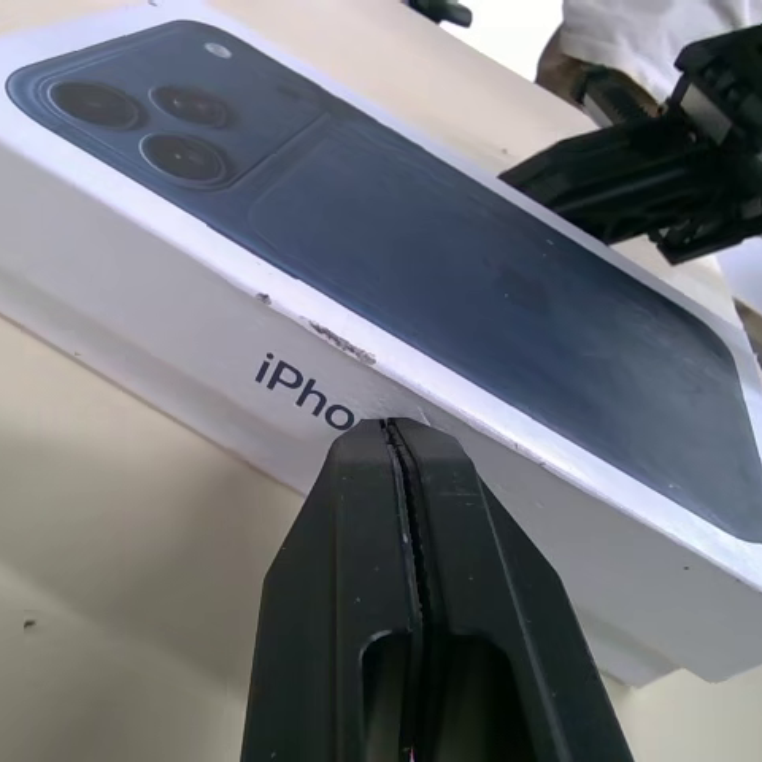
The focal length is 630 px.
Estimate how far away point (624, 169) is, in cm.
17.3
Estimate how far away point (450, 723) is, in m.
0.060
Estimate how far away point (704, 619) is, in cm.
10.7
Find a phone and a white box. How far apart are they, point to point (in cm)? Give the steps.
Phone: pixel (288, 170), depth ≈ 12.8 cm
White box: pixel (54, 230), depth ≈ 10.3 cm
Gap across the image ≈ 4.1 cm
Depth gap = 12.8 − 10.3 = 2.5 cm
Total distance = √(gap across the image² + depth gap²) = √(4.1² + 2.5²) = 4.8 cm
